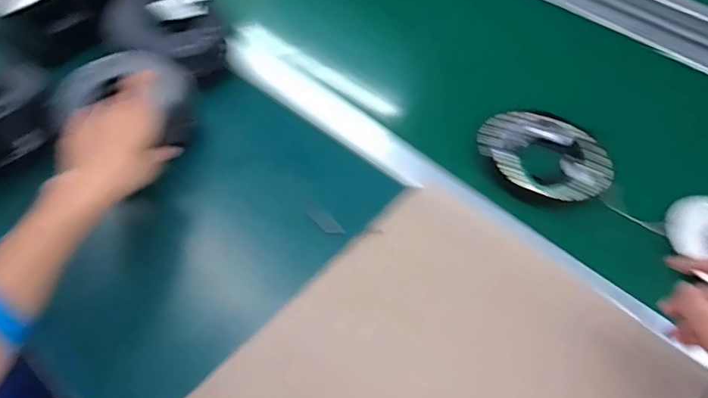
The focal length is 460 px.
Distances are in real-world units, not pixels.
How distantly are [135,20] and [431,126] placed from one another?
606mm

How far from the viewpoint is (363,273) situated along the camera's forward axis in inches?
20.36

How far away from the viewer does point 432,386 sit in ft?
1.591

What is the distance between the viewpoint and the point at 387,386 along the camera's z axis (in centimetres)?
49.2

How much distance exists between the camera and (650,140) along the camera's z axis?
111.9 centimetres

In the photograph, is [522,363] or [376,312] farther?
[376,312]

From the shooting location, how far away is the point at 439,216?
51.6 cm

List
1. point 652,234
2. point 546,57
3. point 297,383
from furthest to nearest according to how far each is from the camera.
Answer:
point 546,57 → point 297,383 → point 652,234

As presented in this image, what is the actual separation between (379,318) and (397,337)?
0.090ft

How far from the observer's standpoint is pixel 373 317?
1.673ft

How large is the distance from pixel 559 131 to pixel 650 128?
0.731m

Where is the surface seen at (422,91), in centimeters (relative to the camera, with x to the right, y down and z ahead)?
(14.4, -22.3, 97.6)

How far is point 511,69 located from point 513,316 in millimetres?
614

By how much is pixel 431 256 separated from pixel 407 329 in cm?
8.4

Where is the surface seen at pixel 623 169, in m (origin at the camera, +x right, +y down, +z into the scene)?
(0.662, -0.072, 1.153)

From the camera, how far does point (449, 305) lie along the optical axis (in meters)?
0.502

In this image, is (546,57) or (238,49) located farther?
(546,57)

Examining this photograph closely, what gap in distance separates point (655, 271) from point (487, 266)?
15.0 centimetres

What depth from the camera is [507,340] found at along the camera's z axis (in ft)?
1.556

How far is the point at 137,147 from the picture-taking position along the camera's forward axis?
393mm

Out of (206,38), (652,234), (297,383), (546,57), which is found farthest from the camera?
(546,57)

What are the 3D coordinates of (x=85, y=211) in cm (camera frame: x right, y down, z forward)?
(-19.8, 0.9, 33.9)

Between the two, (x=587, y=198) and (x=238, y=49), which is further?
(x=238, y=49)
